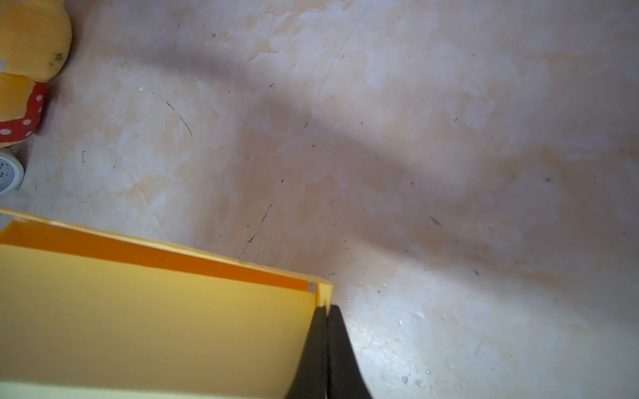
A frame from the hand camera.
**Question:** Which is the more faraway one, the point at (x=574, y=225) or the point at (x=198, y=62)?
**Answer:** point at (x=198, y=62)

**Question:** Is the separation between the point at (x=583, y=92) and the camera under 200 millimeters?
**Answer:** Yep

**Question:** how far between the point at (x=520, y=326) and the point at (x=186, y=103)
I need it in millimetres. No need to be exact. Number only.
**Answer:** 288

**Question:** Find the distance between the point at (x=520, y=326) and the camera. I need it in millimetres. No need to be exact. Number only.
**Answer:** 122

**Question:** What distance is the point at (x=186, y=103) from the camera at, in millimetres? No need to be exact. Number only.
**Answer:** 206

